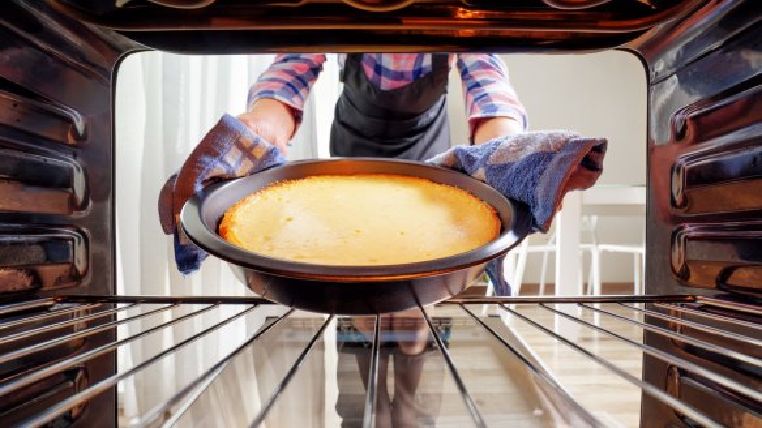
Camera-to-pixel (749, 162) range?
46.5 cm
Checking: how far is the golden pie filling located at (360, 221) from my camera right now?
52.4 cm
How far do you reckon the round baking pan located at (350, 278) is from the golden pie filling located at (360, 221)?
14.1 cm
